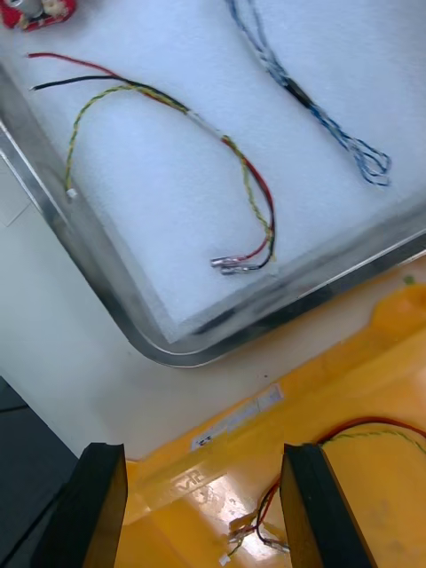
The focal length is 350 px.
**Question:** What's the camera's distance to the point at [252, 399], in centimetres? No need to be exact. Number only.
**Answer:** 24

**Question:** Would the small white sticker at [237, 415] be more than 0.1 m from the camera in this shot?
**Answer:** Yes

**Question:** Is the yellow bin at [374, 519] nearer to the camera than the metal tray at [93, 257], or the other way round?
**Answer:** metal tray

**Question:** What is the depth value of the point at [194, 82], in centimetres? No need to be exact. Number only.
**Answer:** 20

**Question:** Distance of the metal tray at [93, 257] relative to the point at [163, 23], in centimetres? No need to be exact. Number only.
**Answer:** 14

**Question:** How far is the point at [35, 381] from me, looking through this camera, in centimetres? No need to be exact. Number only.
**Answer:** 28

